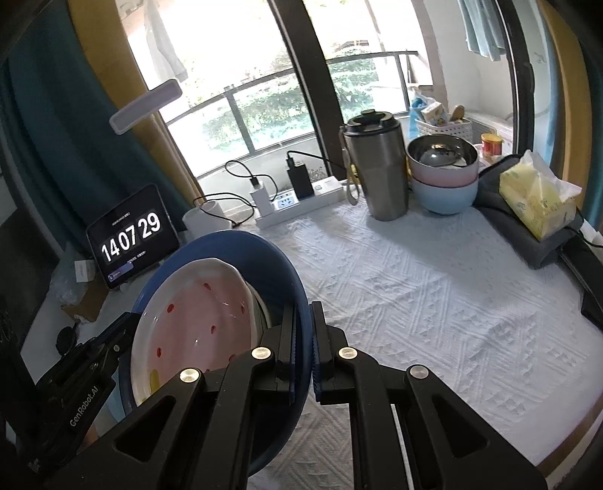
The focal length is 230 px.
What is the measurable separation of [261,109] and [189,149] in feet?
2.430

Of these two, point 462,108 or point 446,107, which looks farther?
point 446,107

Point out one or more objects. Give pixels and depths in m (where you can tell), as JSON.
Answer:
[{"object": "dark blue plate", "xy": [241, 245], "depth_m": 0.151}, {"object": "steel tumbler", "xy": [377, 170], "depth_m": 0.304}, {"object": "yellow tissue pack", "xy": [539, 196]}]

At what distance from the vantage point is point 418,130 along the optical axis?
401 millimetres

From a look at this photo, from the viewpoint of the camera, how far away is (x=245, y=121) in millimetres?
1719

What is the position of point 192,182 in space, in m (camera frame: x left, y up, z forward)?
(0.247, 0.149, 0.489)

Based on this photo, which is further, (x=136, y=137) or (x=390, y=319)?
(x=136, y=137)

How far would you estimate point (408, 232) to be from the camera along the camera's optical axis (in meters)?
0.322

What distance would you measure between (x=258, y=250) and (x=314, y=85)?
0.494m

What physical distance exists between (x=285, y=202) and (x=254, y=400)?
41.8cm

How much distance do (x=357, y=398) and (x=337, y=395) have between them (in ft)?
0.036

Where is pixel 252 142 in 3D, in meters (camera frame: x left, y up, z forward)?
(0.394, 0.895, 1.826)

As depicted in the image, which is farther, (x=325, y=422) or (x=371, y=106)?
(x=371, y=106)

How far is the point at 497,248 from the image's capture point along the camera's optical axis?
232 mm

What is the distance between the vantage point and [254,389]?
0.208 feet

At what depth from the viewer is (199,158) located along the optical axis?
1.881 meters

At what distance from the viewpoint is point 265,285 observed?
0.463 feet

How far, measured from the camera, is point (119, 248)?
0.437m
